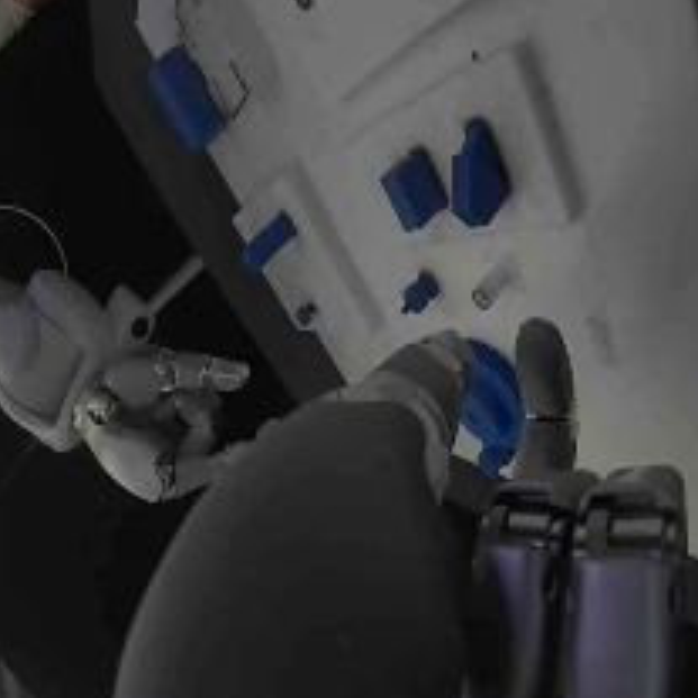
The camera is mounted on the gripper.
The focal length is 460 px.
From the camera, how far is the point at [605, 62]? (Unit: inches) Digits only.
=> 4.3
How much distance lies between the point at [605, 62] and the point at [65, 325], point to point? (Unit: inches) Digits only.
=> 16.4
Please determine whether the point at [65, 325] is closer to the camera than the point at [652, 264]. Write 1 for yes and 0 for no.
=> 0
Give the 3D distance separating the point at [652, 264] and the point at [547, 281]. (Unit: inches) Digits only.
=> 2.0
